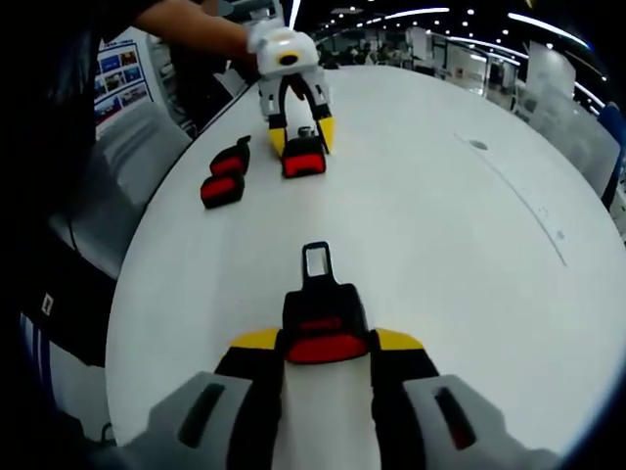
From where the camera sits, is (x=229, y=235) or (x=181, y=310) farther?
(x=229, y=235)

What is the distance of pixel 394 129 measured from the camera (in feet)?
0.996

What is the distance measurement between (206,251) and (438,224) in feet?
0.751

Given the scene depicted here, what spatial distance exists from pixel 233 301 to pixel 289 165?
6.07 inches

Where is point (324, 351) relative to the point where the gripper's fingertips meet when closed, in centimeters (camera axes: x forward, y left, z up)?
(-2.5, 0.2, 0.2)

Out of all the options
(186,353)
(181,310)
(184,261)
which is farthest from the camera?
(184,261)

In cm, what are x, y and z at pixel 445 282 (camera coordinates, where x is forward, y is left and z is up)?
(13.7, -9.7, -3.3)

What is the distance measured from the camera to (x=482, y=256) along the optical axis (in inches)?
5.66

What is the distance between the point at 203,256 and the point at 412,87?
833 mm

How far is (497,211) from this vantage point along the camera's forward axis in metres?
0.171

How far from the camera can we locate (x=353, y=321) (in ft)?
0.345

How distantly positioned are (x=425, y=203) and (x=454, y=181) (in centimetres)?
6.7

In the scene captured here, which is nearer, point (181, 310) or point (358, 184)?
point (181, 310)

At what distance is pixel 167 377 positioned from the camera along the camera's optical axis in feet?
0.360

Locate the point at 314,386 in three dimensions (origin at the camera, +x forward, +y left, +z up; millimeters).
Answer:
(108, 4, -93)

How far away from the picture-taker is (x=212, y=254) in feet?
0.606

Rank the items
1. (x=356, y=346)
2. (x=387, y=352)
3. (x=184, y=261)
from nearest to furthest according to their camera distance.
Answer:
(x=387, y=352), (x=356, y=346), (x=184, y=261)

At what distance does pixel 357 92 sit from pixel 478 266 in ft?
1.941

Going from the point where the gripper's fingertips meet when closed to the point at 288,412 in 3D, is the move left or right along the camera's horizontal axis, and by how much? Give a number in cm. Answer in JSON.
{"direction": "left", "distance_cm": 2.5}

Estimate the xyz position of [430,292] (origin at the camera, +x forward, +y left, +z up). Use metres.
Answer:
(0.135, -0.083, -0.039)

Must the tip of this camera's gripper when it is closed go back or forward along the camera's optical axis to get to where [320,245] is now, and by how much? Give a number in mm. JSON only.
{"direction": "forward", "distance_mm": 36}

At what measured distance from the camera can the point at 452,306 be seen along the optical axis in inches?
4.92

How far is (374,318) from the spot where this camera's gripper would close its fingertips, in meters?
0.034

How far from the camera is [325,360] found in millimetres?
102

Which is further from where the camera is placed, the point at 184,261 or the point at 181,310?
the point at 184,261

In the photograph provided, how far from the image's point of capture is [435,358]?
0.106 meters

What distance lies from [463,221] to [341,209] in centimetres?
12.5
